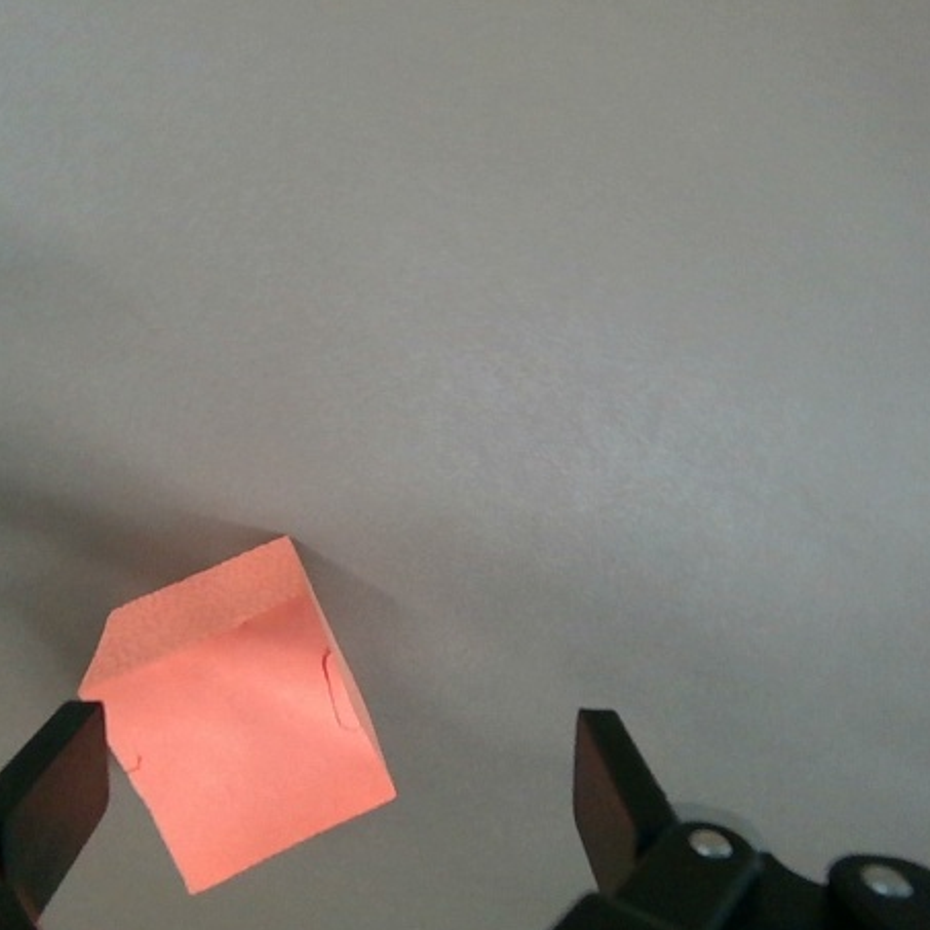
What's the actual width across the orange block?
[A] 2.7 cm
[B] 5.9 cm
[B]
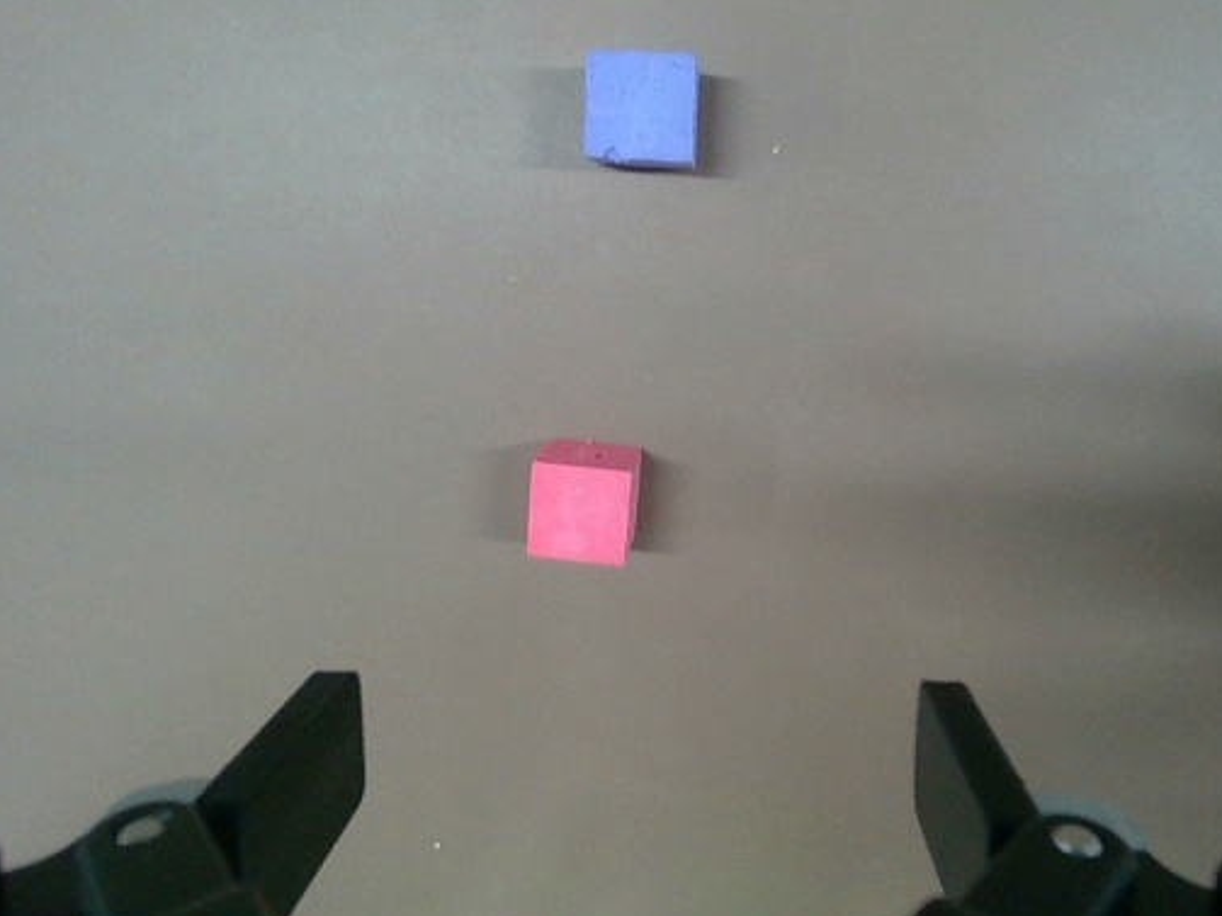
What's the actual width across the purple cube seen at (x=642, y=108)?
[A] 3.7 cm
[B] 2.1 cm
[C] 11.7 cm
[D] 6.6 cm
[D]
